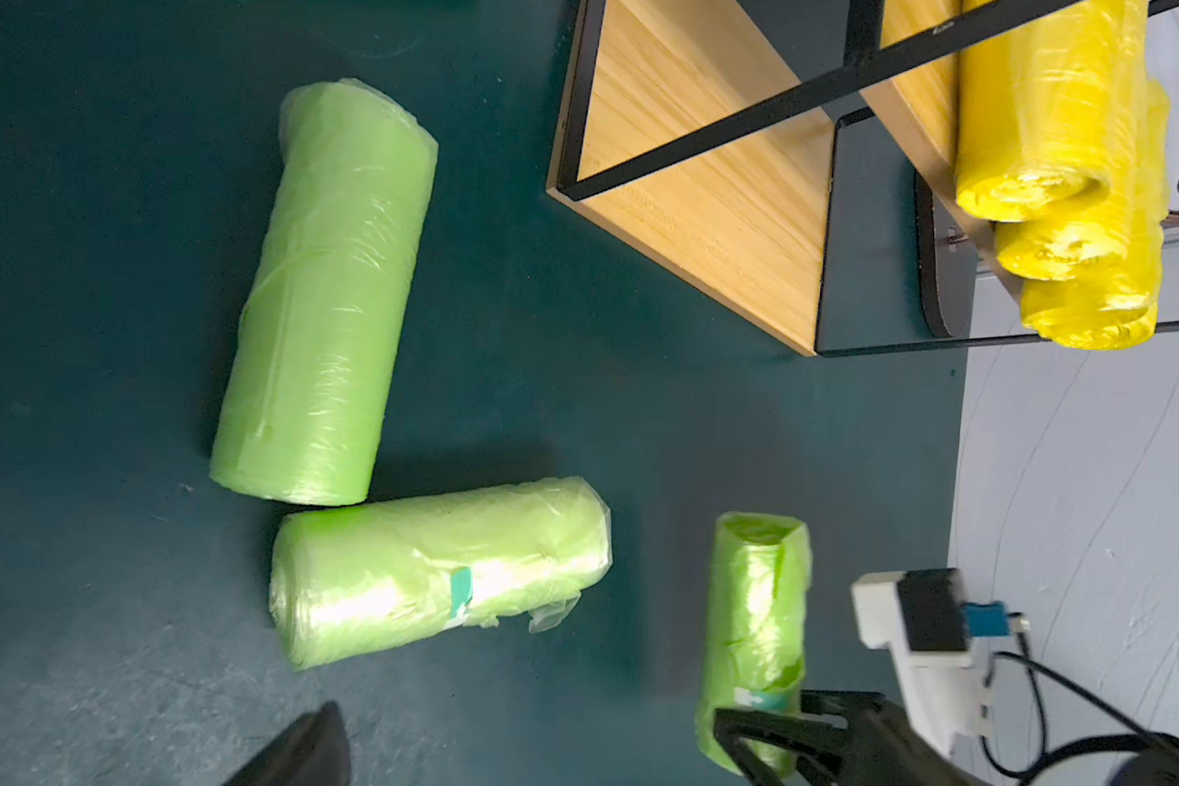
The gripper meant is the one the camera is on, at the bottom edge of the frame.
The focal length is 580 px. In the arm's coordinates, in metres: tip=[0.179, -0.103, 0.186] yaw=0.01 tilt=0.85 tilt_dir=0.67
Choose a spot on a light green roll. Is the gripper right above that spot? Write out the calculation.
Light green roll: pixel (763, 549)
Spot straight below the gripper: (330, 586)
Gap right in the image ≈ 0.197 m
Gap up in the image ≈ -0.008 m, after correcting for the viewing angle (in raw pixels, the point is above the landing spot)
Image right, in the arm's axes = (cos(yaw), sin(yaw)) = (cos(0.01), sin(0.01)) = (1.000, 0.010)
Image up, in the arm's axes = (-sin(yaw), cos(yaw)) = (-0.010, 1.000)
Move = gap right × image right + gap up × image up = 0.197 × (1.000, 0.010) + (-0.008) × (-0.010, 1.000) = (0.197, -0.006) m
New position = tip + move = (0.179, -0.103) + (0.197, -0.006) = (0.376, -0.109) m
Distance to move = √(0.197² + (-0.006)²) = 0.197 m
Lined up (within 0.02 m)? 0.197 ≥ 0.02, so no
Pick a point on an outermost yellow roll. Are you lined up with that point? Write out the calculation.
Outermost yellow roll: pixel (1034, 113)
Spot straight below the gripper: (330, 586)
Gap right in the image ≈ 0.181 m
Gap up in the image ≈ 0.151 m
Image right, in the arm's axes = (cos(yaw), sin(yaw)) = (cos(0.01), sin(0.01)) = (1.000, 0.010)
Image up, in the arm's axes = (-sin(yaw), cos(yaw)) = (-0.010, 1.000)
Move = gap right × image right + gap up × image up = 0.181 × (1.000, 0.010) + 0.151 × (-0.010, 1.000) = (0.179, 0.153) m
New position = tip + move = (0.179, -0.103) + (0.179, 0.153) = (0.358, 0.050) m
Distance to move = √(0.179² + 0.153²) = 0.235 m
Lined up (within 0.02 m)? 0.235 ≥ 0.02, so no
